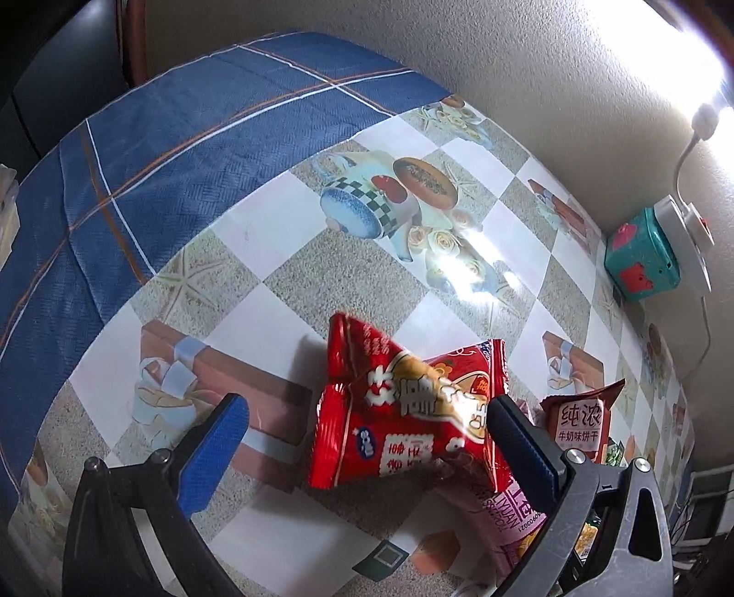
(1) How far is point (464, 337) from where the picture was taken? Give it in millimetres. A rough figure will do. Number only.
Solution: 148
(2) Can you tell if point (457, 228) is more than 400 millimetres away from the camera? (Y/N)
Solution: N
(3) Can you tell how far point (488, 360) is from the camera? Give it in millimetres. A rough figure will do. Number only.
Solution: 120
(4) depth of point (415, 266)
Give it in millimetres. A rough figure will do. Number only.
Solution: 154
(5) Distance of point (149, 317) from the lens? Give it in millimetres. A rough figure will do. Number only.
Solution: 108
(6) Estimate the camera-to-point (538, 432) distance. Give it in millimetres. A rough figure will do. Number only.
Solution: 74
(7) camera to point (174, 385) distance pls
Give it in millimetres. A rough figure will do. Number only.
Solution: 103
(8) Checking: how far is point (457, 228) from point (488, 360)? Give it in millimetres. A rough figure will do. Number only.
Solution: 94
